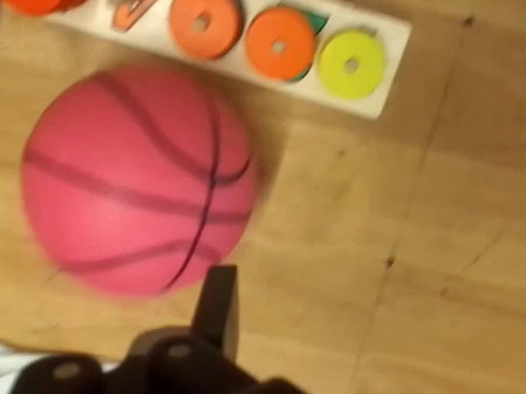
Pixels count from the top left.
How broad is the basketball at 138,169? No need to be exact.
Approximately 11 cm.

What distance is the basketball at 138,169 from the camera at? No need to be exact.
Approximately 29 cm.

